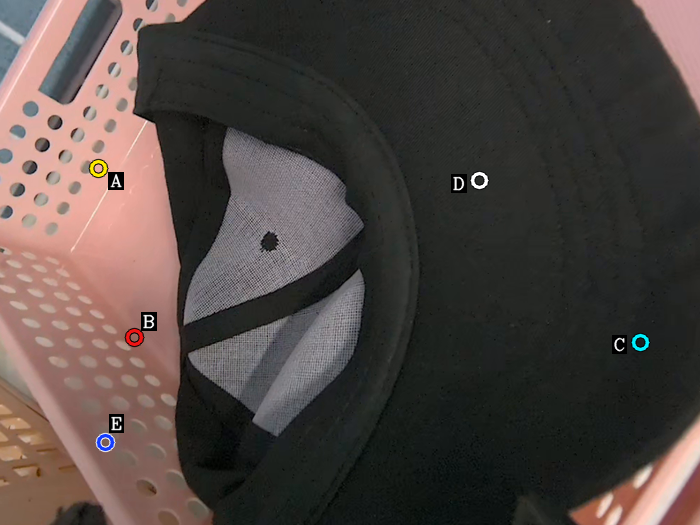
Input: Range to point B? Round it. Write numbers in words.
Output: ten inches
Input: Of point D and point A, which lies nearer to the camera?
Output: point D
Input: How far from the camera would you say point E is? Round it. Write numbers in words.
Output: seven inches
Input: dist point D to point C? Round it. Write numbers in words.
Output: two inches
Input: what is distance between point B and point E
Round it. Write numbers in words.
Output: four inches
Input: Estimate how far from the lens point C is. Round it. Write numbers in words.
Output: four inches
